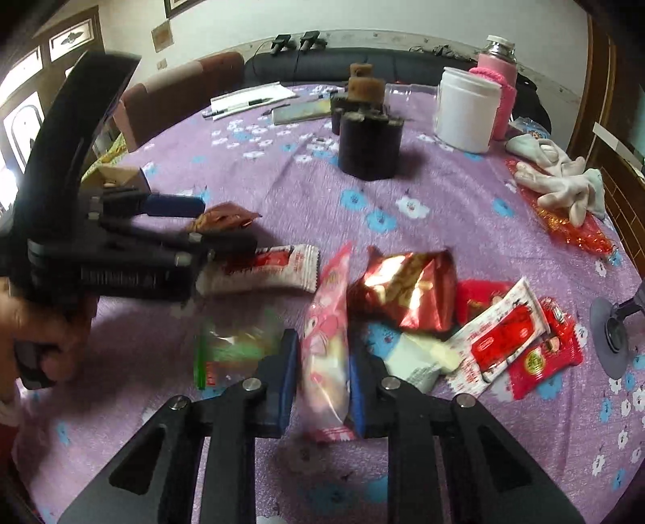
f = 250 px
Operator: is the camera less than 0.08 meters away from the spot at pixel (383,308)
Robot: No.
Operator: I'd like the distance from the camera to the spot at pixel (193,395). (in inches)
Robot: Approximately 4.4 inches.
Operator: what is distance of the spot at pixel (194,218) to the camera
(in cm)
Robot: 20.1 centimeters, roughly.
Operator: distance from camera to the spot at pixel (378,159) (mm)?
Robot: Roughly 195 millimeters from the viewpoint.
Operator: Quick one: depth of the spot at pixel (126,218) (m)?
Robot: About 0.136 meters.
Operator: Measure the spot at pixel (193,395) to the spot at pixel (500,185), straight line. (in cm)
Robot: They're about 32.5 centimeters apart.
